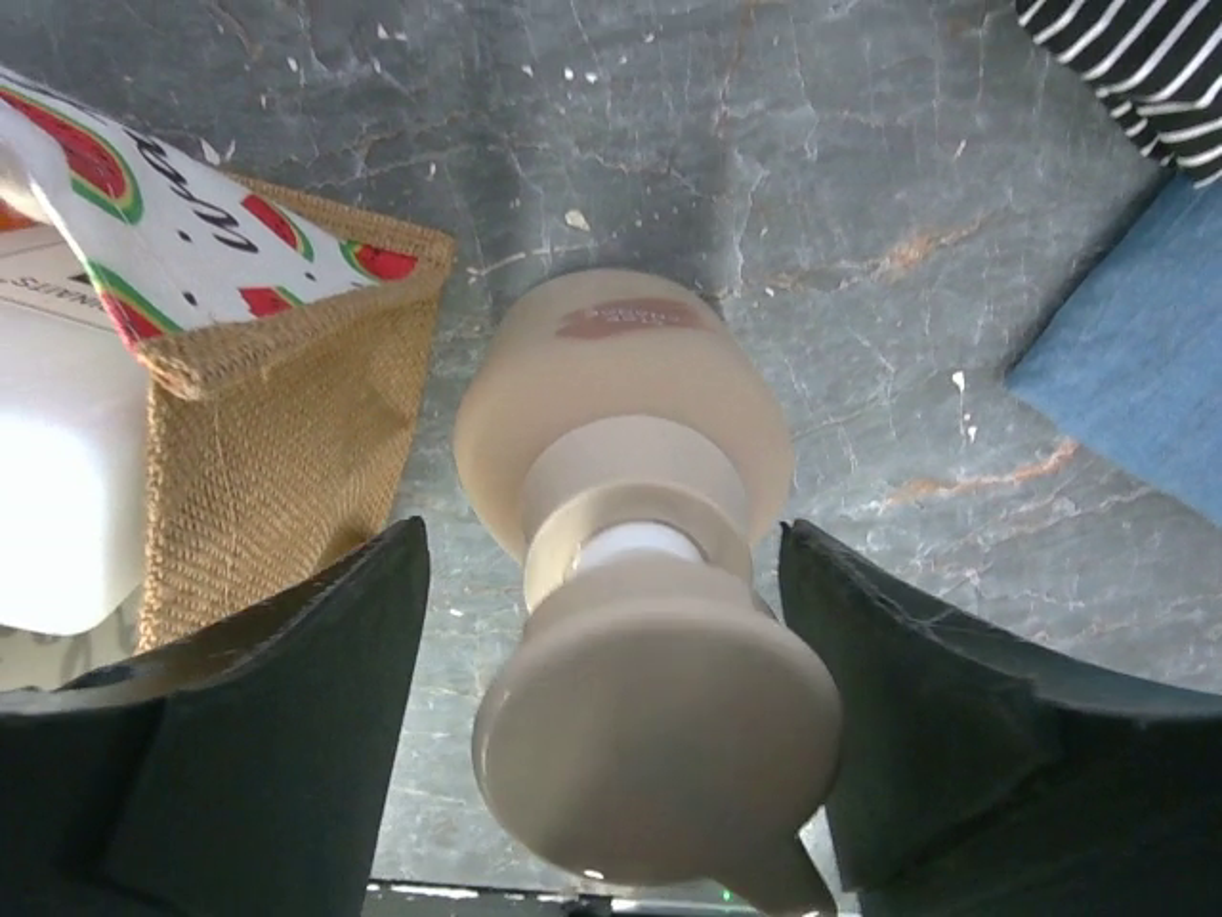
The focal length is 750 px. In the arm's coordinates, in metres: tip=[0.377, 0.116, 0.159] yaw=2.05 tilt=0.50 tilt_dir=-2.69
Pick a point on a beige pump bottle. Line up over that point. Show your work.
Beige pump bottle: pixel (659, 725)
Spot straight below the gripper: (601, 545)
Error right in the image ≈ 0.007 m
Error up in the image ≈ 0.007 m (measured in the arm's xy plane; from this camera angle, the point appears below the landing spot)
Image right, in the arm's axes = (cos(yaw), sin(yaw)) = (cos(2.05), sin(2.05)) = (-0.461, 0.887)
Image up, in the arm's axes = (-sin(yaw), cos(yaw)) = (-0.887, -0.461)
Move = error right × image right + error up × image up = 0.007 × (-0.461, 0.887) + 0.007 × (-0.887, -0.461) = (-0.009, 0.003) m
New position = tip + move = (0.377, 0.116) + (-0.009, 0.003) = (0.368, 0.119) m
Distance to move = √((-0.009)² + 0.003²) = 0.009 m
Lined up already (within 0.02 m)? 0.009 < 0.02, so yes
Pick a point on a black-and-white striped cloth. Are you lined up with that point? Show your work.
Black-and-white striped cloth: pixel (1148, 56)
Spot straight below the gripper: (601, 545)
Error right in the image ≈ 0.159 m
Error up in the image ≈ 0.099 m
Image right, in the arm's axes = (cos(yaw), sin(yaw)) = (cos(2.05), sin(2.05)) = (-0.461, 0.887)
Image up, in the arm's axes = (-sin(yaw), cos(yaw)) = (-0.887, -0.461)
Move = error right × image right + error up × image up = 0.159 × (-0.461, 0.887) + 0.099 × (-0.887, -0.461) = (-0.161, 0.095) m
New position = tip + move = (0.377, 0.116) + (-0.161, 0.095) = (0.216, 0.211) m
Distance to move = √((-0.161)² + 0.095²) = 0.187 m
Lined up (within 0.02 m)? 0.187 ≥ 0.02, so no
